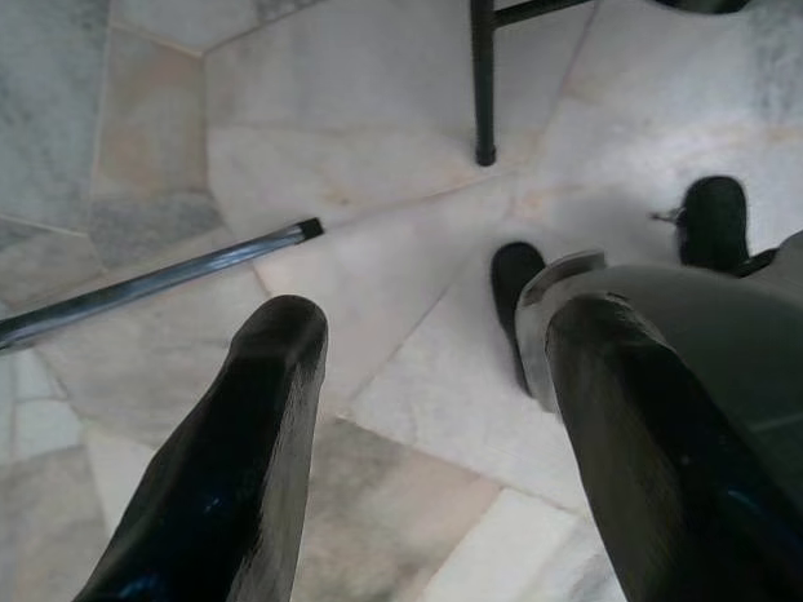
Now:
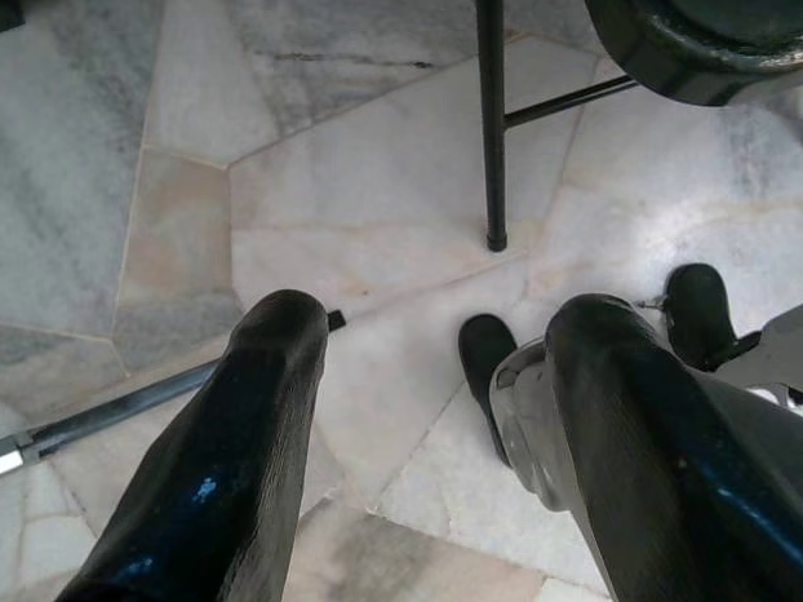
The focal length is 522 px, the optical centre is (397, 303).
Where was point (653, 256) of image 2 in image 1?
[651, 182]
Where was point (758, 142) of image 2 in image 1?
[788, 58]
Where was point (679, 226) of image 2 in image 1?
[683, 151]
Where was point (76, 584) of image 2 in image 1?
on the gripper
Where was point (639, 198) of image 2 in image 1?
[645, 116]
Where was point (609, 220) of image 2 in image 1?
[610, 138]
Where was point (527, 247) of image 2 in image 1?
[518, 163]
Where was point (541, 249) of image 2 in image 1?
[533, 166]
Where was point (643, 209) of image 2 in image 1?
[648, 129]
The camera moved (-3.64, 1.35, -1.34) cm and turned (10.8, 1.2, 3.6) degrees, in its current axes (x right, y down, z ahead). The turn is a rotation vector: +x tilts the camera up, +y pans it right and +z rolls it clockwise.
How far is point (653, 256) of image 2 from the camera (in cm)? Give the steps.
Match in image 1: (651, 182)
Lens distortion: small
Corrected for the turn = (651, 182) rotated by (-10.8, -1.2, -3.6) degrees = (626, 268)
Disparity in x = 626 - 653 = -27 px
Pixels from centre = 626 - 397 = 229 px
Depth = (focal length * move right - pixels from centre * move ahead) / disparity = (522 * (-3.64) - 229 * (-1.34)) / (-27) = (-1900.08 - (-306.86)) / (-27) = -1593.22 / (-27) = 59.0 cm
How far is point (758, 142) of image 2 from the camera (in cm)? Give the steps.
Match in image 1: (788, 58)
Lens distortion: small
Corrected for the turn = (788, 58) rotated by (-10.8, -1.2, -3.6) degrees = (733, 151)
Disparity in x = 733 - 758 = -25 px
Pixels from centre = 733 - 397 = 336 px
Depth = (focal length * move right - pixels from centre * move ahead) / disparity = (522 * (-3.64) - 336 * (-1.34)) / (-25) = (-1900.08 - (-450.24)) / (-25) = -1449.84 / (-25) = 58.0 cm
